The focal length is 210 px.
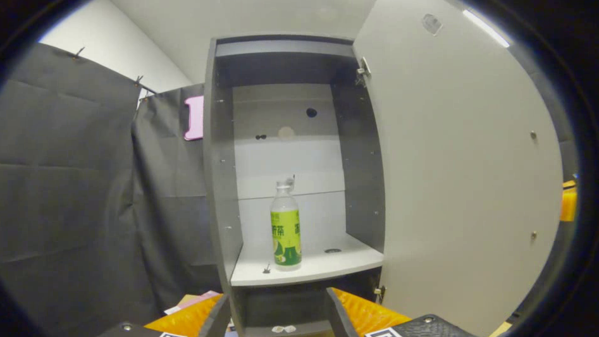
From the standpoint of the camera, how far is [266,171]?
66.7 centimetres

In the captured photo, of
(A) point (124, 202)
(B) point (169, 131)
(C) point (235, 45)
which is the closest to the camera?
(C) point (235, 45)

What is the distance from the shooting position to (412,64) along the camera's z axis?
0.280m

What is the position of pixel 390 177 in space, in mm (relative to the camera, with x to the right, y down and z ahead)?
(201, 19, 413)

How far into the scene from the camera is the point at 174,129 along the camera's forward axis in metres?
0.983

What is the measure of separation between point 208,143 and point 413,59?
42.7cm

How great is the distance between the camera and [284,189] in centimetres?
43.9

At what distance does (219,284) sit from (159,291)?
40.1 centimetres

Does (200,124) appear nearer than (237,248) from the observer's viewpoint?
No

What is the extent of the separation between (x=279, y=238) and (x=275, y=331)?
0.314 meters

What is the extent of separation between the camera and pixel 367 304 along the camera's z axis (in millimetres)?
97

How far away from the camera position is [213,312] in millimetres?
86

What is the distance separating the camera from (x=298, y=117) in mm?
711

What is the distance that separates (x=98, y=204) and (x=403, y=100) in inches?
46.58

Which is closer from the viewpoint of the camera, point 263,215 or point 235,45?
point 235,45

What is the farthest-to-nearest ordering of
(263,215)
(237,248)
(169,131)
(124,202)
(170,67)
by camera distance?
(170,67) → (169,131) → (124,202) → (263,215) → (237,248)

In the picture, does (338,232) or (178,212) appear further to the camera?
(178,212)

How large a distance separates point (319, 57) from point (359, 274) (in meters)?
0.744

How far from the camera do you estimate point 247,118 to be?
67.9 centimetres

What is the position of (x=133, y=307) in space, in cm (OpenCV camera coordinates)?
(-81.2, 78.4, 50.6)

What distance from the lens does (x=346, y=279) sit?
25.52 inches

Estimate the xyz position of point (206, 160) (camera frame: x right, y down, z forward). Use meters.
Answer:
(-0.172, -0.020, 0.349)

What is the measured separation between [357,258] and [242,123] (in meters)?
0.597
